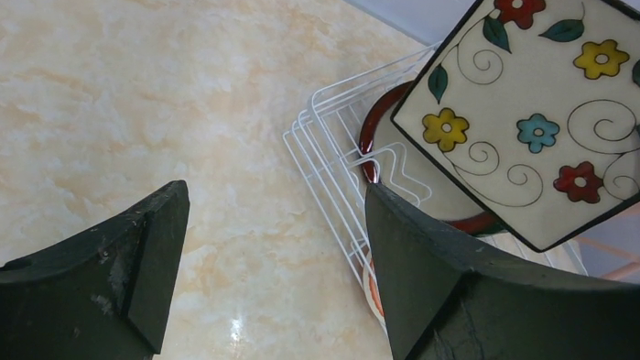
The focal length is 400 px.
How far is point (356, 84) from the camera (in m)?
0.632
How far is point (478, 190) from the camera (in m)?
0.427
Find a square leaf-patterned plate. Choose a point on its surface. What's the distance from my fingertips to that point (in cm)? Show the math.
Where the fingertips would meet: at (273, 193), depth ≈ 14.9 cm
Square leaf-patterned plate: at (525, 112), depth ≈ 37.3 cm
Forward = object depth − fingertip depth = 37.3 − 14.9 = 22.4 cm
Right of the fingertips ≈ 23.9 cm
Down from the fingertips ≈ -4.8 cm
Straight-line distance = √(forward² + right² + down²) = √(22.4² + 23.9² + (-4.8)²) = 33.1 cm
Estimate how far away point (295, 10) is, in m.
0.623
